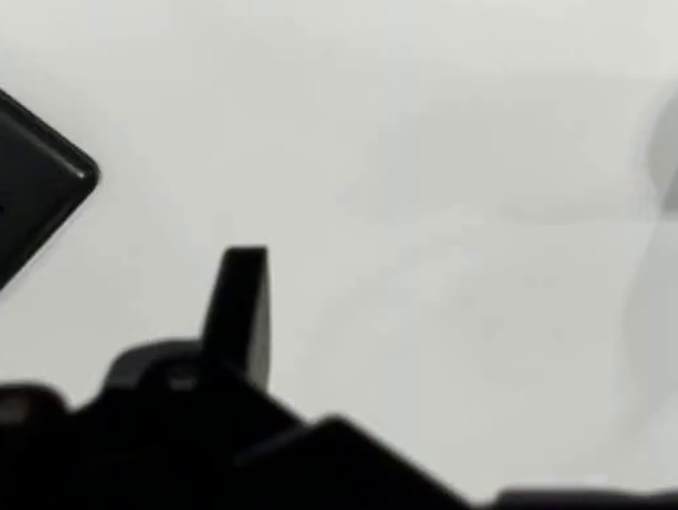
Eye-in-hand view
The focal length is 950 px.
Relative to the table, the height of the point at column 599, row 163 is 0.00 m.
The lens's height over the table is 0.52 m.
